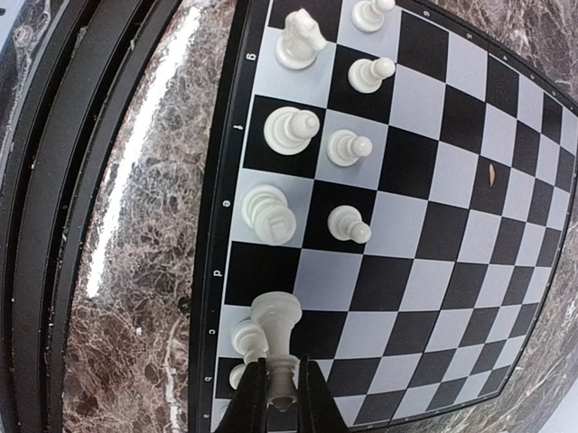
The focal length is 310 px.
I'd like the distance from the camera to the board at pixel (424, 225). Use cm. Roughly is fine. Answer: 15 cm
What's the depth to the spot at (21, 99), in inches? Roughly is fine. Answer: 4 in
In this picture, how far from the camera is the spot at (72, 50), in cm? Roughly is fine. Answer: 12 cm
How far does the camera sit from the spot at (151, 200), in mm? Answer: 138 mm
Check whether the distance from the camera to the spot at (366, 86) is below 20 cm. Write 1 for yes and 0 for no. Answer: 1
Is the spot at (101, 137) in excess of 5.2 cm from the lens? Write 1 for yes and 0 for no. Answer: 1
